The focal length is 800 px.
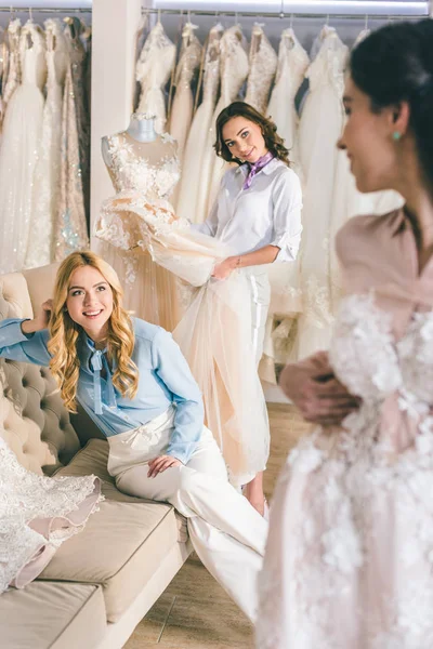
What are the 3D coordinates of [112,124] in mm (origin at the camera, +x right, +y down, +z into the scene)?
(-544, -1040, 4160)

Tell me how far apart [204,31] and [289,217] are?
6.75 ft

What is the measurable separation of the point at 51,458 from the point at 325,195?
2152 millimetres

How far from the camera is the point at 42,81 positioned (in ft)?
14.3

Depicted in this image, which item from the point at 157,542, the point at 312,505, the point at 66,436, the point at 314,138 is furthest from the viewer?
the point at 314,138

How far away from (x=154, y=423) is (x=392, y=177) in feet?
5.07

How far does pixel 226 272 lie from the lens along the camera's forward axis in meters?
2.96

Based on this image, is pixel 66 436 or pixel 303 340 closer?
pixel 66 436

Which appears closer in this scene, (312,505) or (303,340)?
(312,505)

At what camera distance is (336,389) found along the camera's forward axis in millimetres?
979

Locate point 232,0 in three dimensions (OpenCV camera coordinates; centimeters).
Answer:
(9, -190, 467)

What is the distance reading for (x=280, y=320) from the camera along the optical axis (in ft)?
14.0

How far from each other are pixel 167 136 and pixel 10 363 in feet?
4.89

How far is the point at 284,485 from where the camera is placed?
98 cm

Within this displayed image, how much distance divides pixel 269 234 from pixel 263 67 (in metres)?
1.35

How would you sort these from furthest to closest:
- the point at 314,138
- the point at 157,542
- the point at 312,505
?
the point at 314,138
the point at 157,542
the point at 312,505

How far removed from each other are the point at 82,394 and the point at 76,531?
1.52ft

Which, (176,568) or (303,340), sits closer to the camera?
(176,568)

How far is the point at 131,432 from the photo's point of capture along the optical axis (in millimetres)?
2312

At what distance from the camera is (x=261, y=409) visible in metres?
2.95

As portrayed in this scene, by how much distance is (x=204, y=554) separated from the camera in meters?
2.17

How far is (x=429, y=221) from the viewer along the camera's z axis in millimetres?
894

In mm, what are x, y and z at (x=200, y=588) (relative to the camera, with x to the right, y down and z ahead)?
(-48, 805, 2428)
